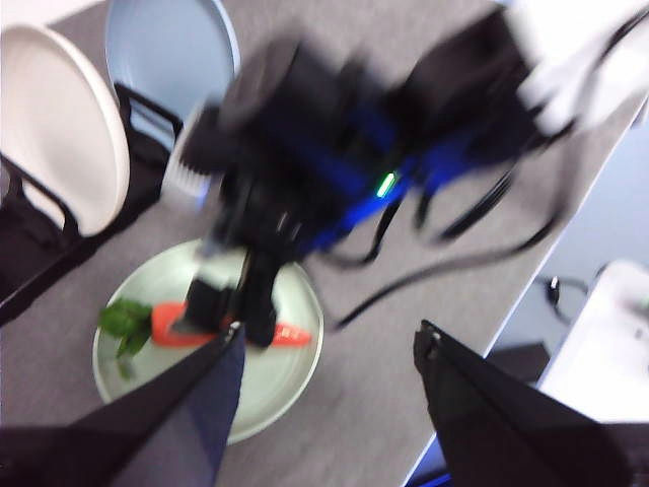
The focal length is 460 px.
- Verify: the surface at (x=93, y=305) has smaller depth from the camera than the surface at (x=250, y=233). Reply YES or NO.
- NO
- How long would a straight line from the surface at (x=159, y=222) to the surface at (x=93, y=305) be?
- Somewhere around 11.3 cm.
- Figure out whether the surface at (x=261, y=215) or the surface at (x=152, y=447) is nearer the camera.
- The surface at (x=152, y=447), by the look of it.
